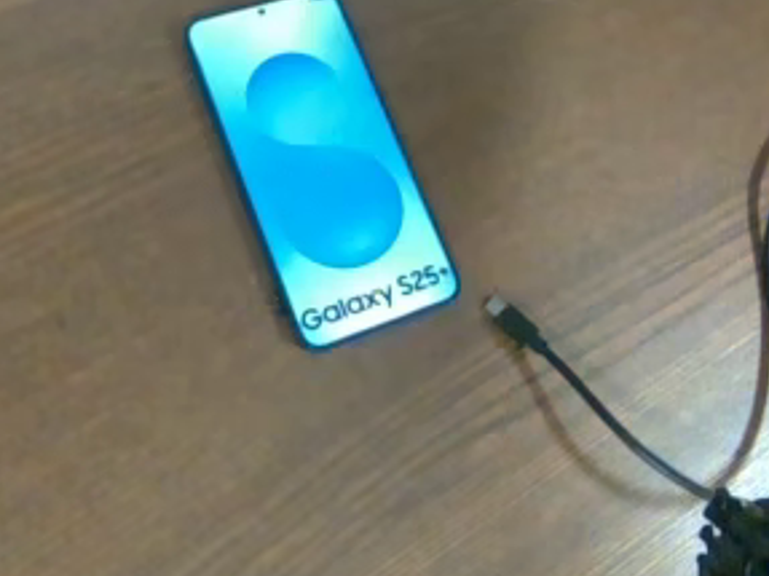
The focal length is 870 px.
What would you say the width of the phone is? 7.3 cm
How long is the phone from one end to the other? 15.6 cm
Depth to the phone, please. 37.3 cm
